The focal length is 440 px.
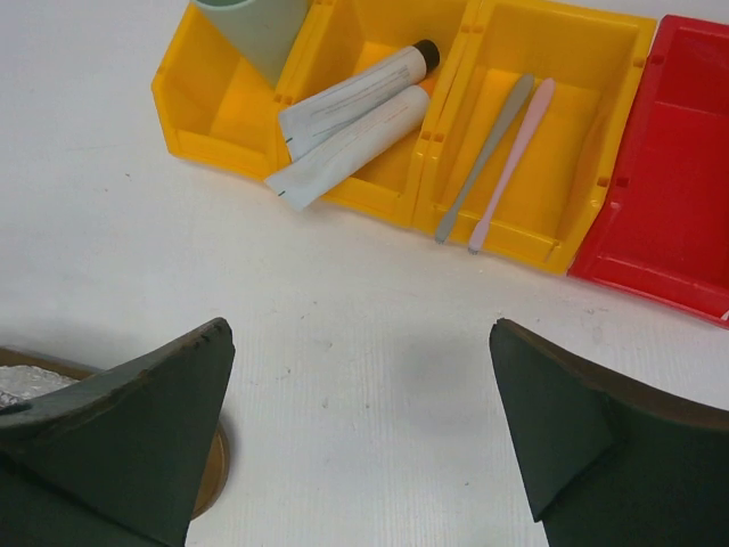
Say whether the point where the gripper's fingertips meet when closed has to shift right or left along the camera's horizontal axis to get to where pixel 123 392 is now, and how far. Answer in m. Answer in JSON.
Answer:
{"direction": "left", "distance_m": 0.045}

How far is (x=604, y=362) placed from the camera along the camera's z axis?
338 millimetres

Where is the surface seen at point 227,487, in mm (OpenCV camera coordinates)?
(-118, 179, 374)

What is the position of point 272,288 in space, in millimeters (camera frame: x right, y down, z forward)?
(-84, 11, 399)

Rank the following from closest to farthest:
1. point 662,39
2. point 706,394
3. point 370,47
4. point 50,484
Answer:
point 50,484, point 662,39, point 706,394, point 370,47

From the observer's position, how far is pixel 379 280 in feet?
1.252

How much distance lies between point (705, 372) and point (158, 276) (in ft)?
1.528

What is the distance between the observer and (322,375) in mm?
377

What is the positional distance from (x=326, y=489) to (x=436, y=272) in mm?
200

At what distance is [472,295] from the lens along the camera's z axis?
1.198ft

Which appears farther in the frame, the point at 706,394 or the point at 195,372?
the point at 706,394

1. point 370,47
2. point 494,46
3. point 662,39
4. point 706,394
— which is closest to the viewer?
point 662,39

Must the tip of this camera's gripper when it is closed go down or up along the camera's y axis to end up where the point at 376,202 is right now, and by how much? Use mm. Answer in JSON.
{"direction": "up", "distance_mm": 78}

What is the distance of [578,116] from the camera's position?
0.372 m

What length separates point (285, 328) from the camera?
1.280ft

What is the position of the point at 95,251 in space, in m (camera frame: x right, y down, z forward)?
(-0.272, -0.026, 0.442)

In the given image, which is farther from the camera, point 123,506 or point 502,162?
point 502,162

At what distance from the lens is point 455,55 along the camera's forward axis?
1.058ft

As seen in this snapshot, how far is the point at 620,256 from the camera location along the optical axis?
11.86 inches

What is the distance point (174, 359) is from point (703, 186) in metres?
0.400

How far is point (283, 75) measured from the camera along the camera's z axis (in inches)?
13.63

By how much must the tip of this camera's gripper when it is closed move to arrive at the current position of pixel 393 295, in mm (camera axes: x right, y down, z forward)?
(25, -2, 228)

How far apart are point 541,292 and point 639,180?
0.389 feet

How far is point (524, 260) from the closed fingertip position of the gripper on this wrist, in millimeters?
223

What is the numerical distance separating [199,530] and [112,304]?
0.222m

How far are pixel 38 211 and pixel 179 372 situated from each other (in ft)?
1.567

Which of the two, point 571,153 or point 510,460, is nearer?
point 510,460
